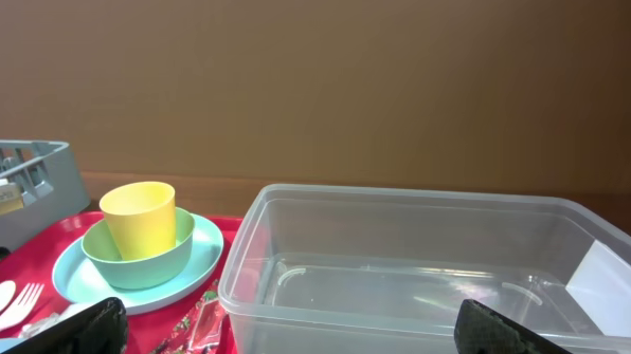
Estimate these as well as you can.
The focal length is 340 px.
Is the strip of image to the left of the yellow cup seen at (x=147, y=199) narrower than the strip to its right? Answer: yes
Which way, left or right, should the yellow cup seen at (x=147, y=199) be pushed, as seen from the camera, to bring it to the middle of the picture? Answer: right
